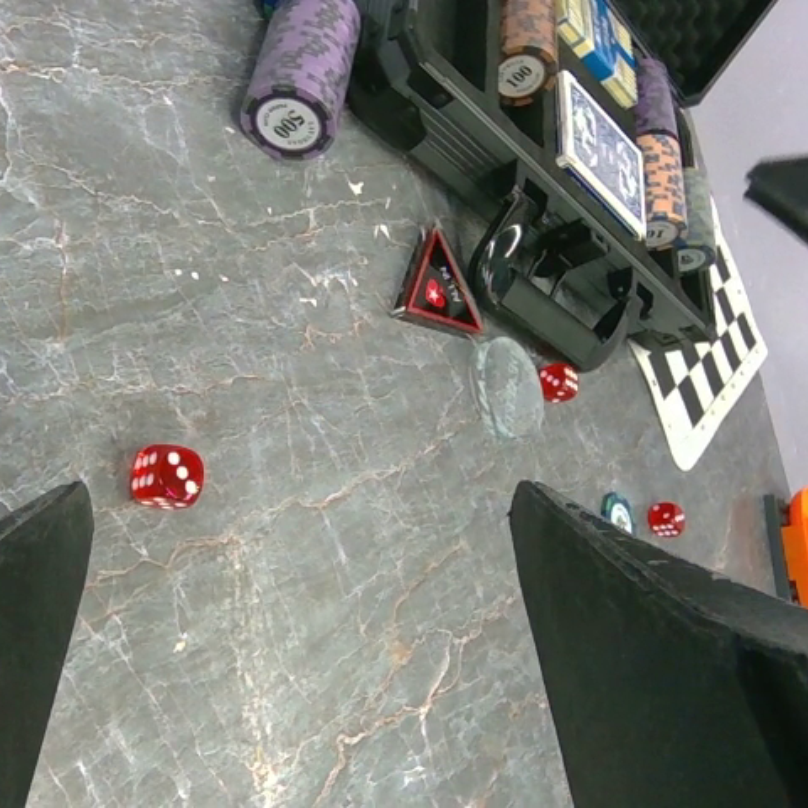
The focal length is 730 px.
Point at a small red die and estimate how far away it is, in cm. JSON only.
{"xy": [165, 470], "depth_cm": 22.9}
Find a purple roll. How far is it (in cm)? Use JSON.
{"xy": [290, 113], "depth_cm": 29.4}
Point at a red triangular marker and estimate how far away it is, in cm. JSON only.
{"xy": [433, 298], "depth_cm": 36.3}
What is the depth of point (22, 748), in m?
0.11
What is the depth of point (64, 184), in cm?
24.5
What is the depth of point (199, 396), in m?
0.26
